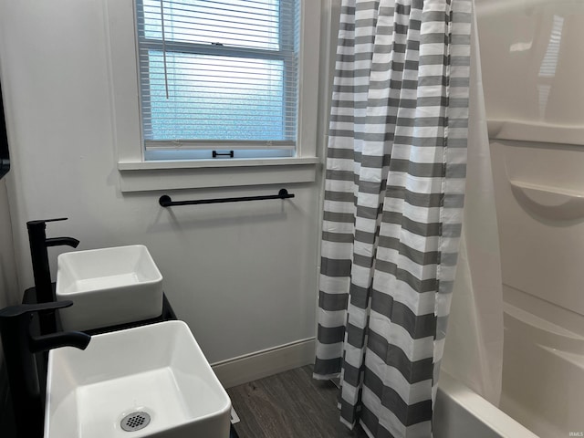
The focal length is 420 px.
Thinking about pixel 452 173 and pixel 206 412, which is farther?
pixel 452 173

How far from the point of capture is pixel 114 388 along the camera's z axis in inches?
40.1

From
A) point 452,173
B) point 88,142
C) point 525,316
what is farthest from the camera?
point 525,316

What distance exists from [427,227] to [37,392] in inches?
40.2

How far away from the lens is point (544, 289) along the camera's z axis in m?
1.73

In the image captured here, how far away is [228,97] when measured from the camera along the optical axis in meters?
1.72

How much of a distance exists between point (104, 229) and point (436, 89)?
1.25 meters

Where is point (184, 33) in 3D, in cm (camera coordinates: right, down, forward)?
(-41, -70, 159)

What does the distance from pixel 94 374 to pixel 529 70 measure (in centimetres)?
186

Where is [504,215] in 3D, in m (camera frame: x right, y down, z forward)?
(0.93, -0.01, 1.83)

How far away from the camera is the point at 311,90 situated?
6.08 feet

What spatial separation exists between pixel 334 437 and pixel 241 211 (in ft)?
3.31

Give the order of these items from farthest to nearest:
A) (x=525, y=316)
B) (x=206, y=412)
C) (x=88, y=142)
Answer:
(x=525, y=316), (x=88, y=142), (x=206, y=412)

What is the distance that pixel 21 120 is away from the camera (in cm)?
138

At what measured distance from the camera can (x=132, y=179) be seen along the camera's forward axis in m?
1.58

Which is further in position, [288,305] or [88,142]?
[288,305]

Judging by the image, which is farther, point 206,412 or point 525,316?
point 525,316

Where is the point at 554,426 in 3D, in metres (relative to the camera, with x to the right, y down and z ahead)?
(1.00, 0.79, 1.60)

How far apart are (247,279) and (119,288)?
0.85 metres

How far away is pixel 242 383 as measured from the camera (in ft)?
6.68

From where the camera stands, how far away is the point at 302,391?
6.53 feet

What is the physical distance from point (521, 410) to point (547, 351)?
0.26 m

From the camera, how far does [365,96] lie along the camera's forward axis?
5.11 ft
